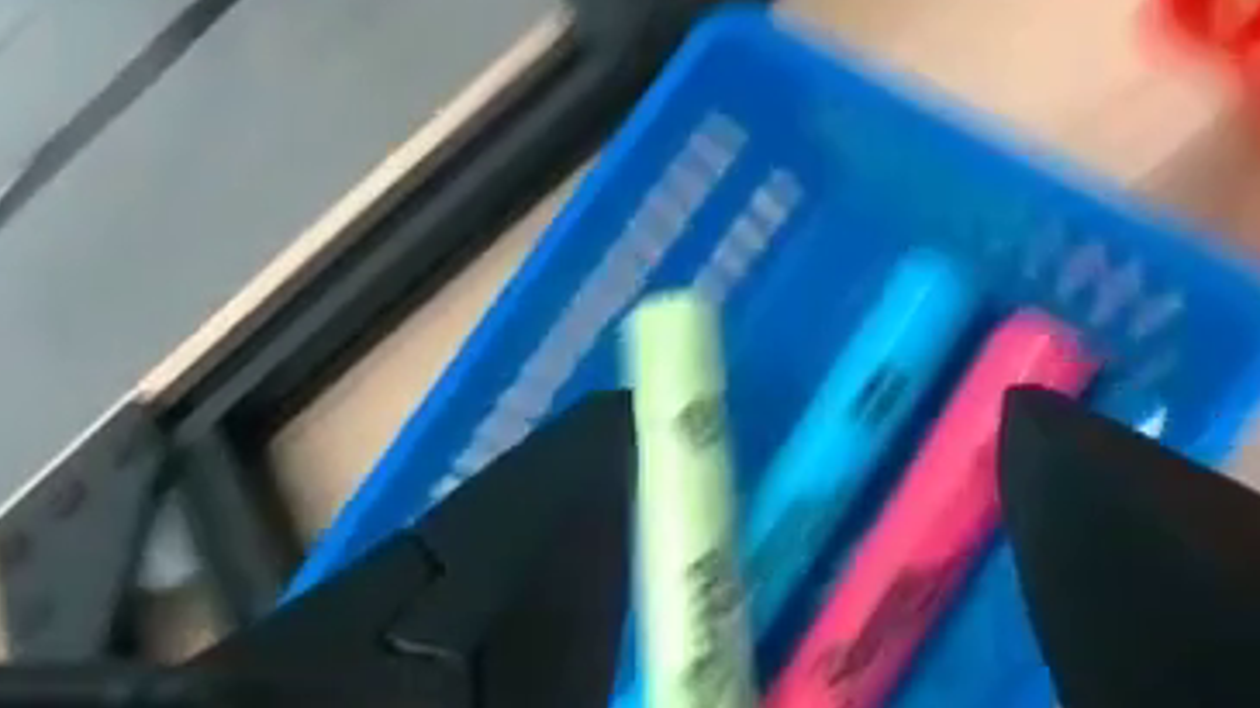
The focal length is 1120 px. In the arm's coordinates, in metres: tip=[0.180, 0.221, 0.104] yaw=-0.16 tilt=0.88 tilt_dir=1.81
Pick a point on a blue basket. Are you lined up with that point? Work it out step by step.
Blue basket: pixel (778, 257)
Spot straight below the gripper: (1048, 594)
Gap right in the image ≈ -0.043 m
Gap up in the image ≈ 0.068 m
Image right, in the arm's axes = (cos(yaw), sin(yaw)) = (cos(-0.16), sin(-0.16)) = (0.987, -0.159)
Image up, in the arm's axes = (-sin(yaw), cos(yaw)) = (0.159, 0.987)
Move = gap right · image right + gap up · image up = -0.043 · (0.987, -0.159) + 0.068 · (0.159, 0.987) = (-0.032, 0.074) m
Goal = tip + move = (0.180, 0.221) + (-0.032, 0.074) = (0.148, 0.295) m
Length of the move = √((-0.032)² + 0.074²) = 0.081 m
Lined up (within 0.02 m)? 0.081 ≥ 0.02, so no
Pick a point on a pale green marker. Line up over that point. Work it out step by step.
Pale green marker: pixel (688, 568)
Spot straight below the gripper: (1048, 594)
Gap right in the image ≈ -0.054 m
Gap up in the image ≈ 0.003 m
Image right, in the arm's axes = (cos(yaw), sin(yaw)) = (cos(-0.16), sin(-0.16)) = (0.987, -0.159)
Image up, in the arm's axes = (-sin(yaw), cos(yaw)) = (0.159, 0.987)
Move = gap right · image right + gap up · image up = -0.054 · (0.987, -0.159) + 0.003 · (0.159, 0.987) = (-0.053, 0.012) m
Goal = tip + move = (0.180, 0.221) + (-0.053, 0.012) = (0.127, 0.233) m
Length of the move = √((-0.053)² + 0.012²) = 0.054 m
Lined up before the move (within 0.02 m)? 0.054 ≥ 0.02, so no
